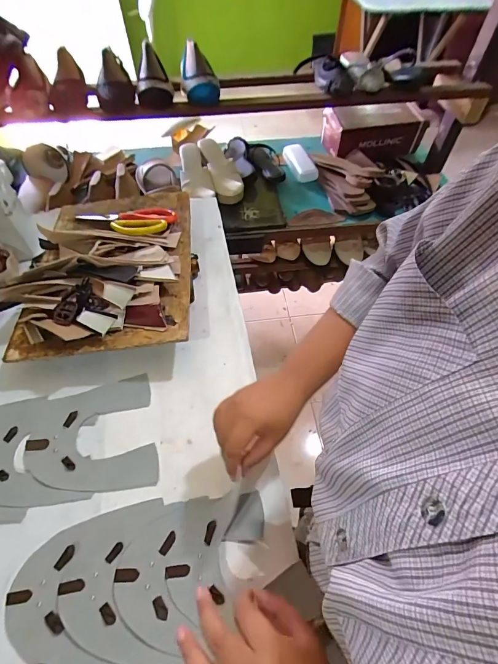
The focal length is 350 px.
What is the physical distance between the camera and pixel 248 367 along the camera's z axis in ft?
1.715

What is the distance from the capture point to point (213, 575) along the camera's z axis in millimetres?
380

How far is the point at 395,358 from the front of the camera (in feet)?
0.719

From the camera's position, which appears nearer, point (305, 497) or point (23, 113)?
point (305, 497)

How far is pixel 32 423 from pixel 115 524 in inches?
7.11

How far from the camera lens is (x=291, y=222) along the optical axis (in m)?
0.939

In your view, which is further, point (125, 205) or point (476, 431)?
point (125, 205)

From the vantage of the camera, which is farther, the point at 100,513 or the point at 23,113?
the point at 23,113

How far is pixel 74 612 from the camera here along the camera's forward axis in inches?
14.30

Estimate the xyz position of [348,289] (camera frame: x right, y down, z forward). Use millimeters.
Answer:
(113, -49, 398)

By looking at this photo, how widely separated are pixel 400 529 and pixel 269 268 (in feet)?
3.417

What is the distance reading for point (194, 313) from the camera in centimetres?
59.4

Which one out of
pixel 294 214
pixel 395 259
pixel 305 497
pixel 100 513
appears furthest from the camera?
pixel 294 214

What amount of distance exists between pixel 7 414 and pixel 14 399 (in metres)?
0.022

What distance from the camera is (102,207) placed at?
0.692 m

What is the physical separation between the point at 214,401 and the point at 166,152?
100.4 centimetres

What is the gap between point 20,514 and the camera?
16.38 inches

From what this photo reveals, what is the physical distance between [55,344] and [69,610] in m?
0.313

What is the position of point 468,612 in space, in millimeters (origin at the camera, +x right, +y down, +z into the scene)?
(83, 106, 132)

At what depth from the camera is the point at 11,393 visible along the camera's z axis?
19.80 inches

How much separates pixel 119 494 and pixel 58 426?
0.129 m

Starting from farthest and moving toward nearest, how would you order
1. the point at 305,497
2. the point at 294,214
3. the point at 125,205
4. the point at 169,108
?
the point at 294,214, the point at 169,108, the point at 125,205, the point at 305,497

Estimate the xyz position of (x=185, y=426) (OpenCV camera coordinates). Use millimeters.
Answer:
(-87, 131, 479)
